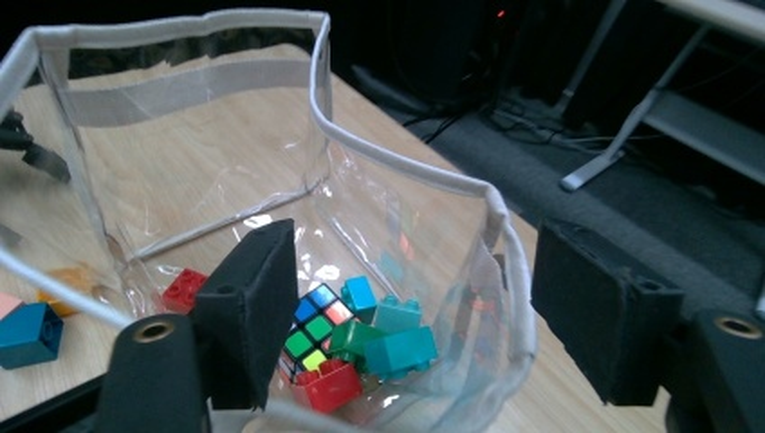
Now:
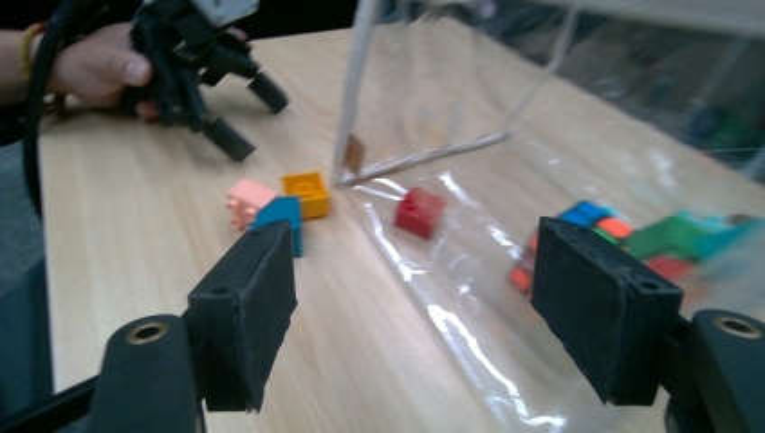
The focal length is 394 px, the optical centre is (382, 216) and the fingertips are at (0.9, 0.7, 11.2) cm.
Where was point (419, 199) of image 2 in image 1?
[185, 284]
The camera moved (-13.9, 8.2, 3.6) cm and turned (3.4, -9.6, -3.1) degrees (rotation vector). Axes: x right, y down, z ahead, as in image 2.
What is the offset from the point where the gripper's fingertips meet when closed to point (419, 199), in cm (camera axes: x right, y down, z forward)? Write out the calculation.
In image 1: (185, 284)
Lens distortion: small
Corrected for the turn = (185, 284) rotated by (-3.4, 9.6, 3.1) degrees = (256, 295)
Shift in x = 256 - 419 = -163 px
Pixels from centre = 256 - 382 = -126 px
Depth = (focal length × move right - pixels from centre × move ahead) / shift = (394 × (-13.9) - (-126) × 3.6) / (-163) = (-5476.6 - (-453.6)) / (-163) = -5023 / (-163) = 30.8 cm
Right of the camera = (x - centre x) × depth / focal length = (419 - 382) × 30.8 / 394 = 2.9 cm
Down from the camera = (y - centre y) × depth / focal length = (199 - 216) × 30.8 / 394 = -1.3 cm
From the fingertips = (right, down, depth) - fingertips = (2.9, -1.3, 30.8) - (0.9, 0.7, 11.2) = (2.0, -2.0, 19.6) cm
Is that point where the fingertips would close? no
